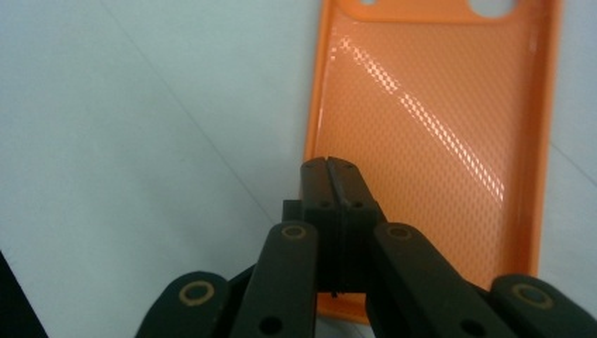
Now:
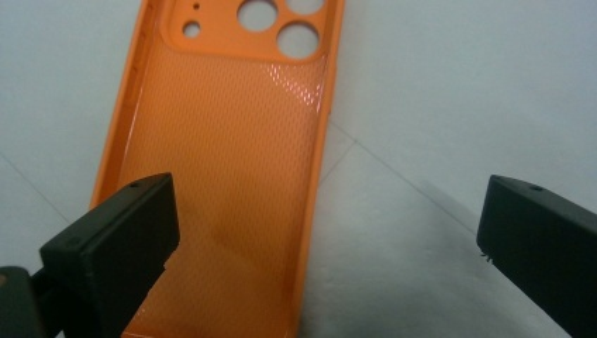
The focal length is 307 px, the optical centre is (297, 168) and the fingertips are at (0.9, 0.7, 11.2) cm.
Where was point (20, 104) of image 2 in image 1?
[196, 55]
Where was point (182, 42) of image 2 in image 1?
[361, 11]
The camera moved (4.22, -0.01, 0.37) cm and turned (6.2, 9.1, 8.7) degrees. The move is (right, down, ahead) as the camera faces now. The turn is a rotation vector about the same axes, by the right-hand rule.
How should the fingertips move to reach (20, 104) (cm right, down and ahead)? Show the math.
In image 1: (196, 55)
Lens distortion: small
Corrected for the turn = (196, 55) rotated by (-6.2, -9.1, -8.7) degrees = (128, 105)
Parallax in x = 128 − 20 = 108 px
Pixels from centre = 128 − 297 = -169 px
Depth = (focal length × move right − pixels from centre × move ahead) ÷ parallax = (307 × 4.22 − (-169) × 0.37) ÷ 108 = (1295.54 − (-62.53)) ÷ 108 = 1358.07 ÷ 108 = 12.6 cm
Right of the camera = (x − centre x) × depth ÷ focal length = (20 − 297) × 12.6 ÷ 307 = -11.4 cm
Down from the camera = (y − centre y) × depth ÷ focal length = (104 − 168) × 12.6 ÷ 307 = -2.6 cm
Offset = (right, down, depth) − fingertips = (-11.4, -2.6, 12.6) − (0.9, 0.7, 11.2) = (-12.3, -3.3, 1.4) cm
Between the fingers? no
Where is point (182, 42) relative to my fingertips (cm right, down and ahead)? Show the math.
In image 1: (361, 11)
Lens distortion: small
Corrected for the turn = (361, 11) rotated by (-6.2, -9.1, -8.7) degrees = (289, 49)
Parallax in x = 289 − 182 = 107 px
Pixels from centre = 289 − 297 = -8 px
Depth = (focal length × move right − pixels from centre × move ahead) ÷ parallax = (307 × 4.22 − (-8) × 0.37) ÷ 107 = (1295.54 − (-2.96)) ÷ 107 = 1298.5 ÷ 107 = 12.1 cm
Right of the camera = (x − centre x) × depth ÷ focal length = (182 − 297) × 12.1 ÷ 307 = -4.5 cm
Down from the camera = (y − centre y) × depth ÷ focal length = (42 − 168) × 12.1 ÷ 307 = -5.0 cm
Offset = (right, down, depth) − fingertips = (-4.5, -5.0, 12.1) − (0.9, 0.7, 11.2) = (-5.4, -5.7, 0.9) cm
Between the fingers? no
